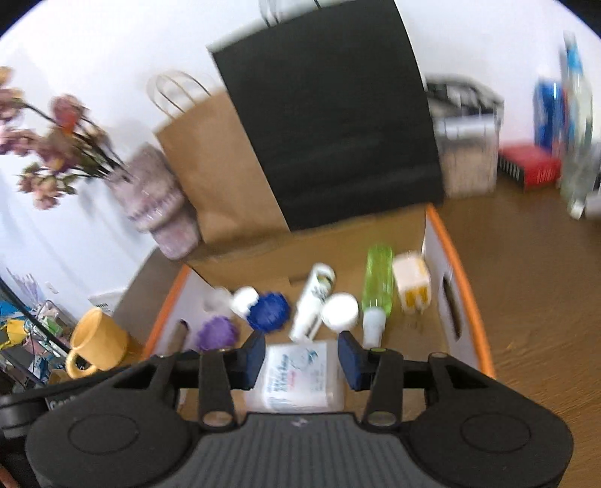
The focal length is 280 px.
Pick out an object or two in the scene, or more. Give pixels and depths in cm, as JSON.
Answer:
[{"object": "black paper bag", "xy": [330, 113], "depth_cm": 32.2}, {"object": "blue spiky ball", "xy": [268, 311], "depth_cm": 32.8}, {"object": "red box", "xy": [529, 165], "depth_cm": 30.4}, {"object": "purple spiky ball", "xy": [218, 332], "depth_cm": 33.3}, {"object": "small cream carton", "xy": [411, 287], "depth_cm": 25.3}, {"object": "yellow mug", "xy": [97, 345], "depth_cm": 36.6}]

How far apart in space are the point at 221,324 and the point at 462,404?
1.043ft

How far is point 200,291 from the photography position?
0.38m

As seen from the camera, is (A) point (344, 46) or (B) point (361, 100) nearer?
(A) point (344, 46)

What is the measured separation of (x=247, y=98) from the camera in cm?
32.5

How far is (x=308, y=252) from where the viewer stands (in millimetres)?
342

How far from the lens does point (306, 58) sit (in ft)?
0.90

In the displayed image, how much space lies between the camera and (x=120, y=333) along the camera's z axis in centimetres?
41.6

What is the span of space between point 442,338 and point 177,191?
528mm

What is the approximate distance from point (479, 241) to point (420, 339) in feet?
0.52

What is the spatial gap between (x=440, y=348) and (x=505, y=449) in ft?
0.73

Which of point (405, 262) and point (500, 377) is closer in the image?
point (500, 377)

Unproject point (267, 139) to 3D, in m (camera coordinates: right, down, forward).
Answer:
(-0.048, -0.187, 0.365)

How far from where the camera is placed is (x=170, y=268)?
1.830ft

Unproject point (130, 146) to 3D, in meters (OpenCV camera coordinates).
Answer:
(-0.388, -0.281, 0.502)

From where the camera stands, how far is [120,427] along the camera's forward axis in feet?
0.15

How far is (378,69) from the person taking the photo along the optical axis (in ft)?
0.87

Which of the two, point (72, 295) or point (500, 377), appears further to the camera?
point (72, 295)
